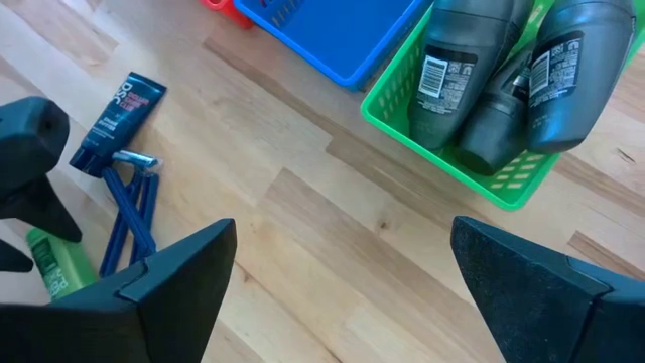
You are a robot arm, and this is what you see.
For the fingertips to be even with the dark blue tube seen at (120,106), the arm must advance 8.2 inches.
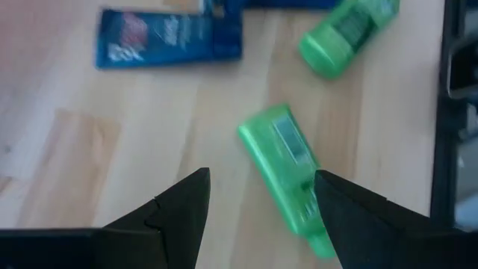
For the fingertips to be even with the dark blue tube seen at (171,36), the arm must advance 2.9 inches.
